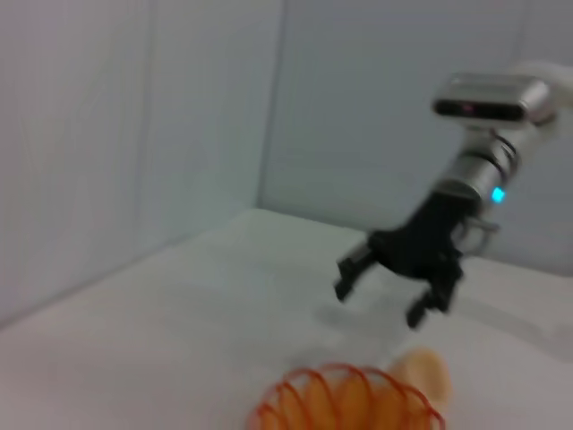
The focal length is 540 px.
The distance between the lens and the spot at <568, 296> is 85 cm.
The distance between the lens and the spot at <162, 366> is 54 cm.
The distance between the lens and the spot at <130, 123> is 66 cm.
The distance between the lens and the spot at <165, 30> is 68 cm.
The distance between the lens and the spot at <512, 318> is 74 cm.
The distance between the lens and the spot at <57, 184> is 58 cm.
